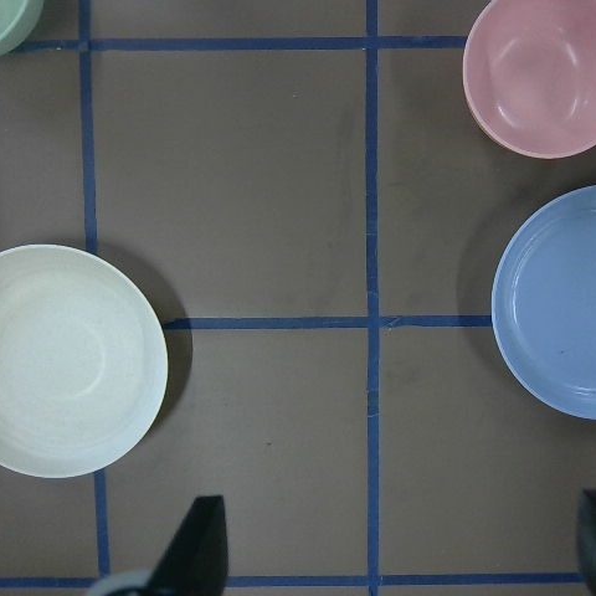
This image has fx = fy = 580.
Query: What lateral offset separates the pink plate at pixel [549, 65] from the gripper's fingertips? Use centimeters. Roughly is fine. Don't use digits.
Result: Right by fifteen centimetres
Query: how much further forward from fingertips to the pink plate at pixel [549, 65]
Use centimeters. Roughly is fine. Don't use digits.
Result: Thirty-five centimetres
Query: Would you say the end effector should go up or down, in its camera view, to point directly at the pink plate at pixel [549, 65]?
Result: Up
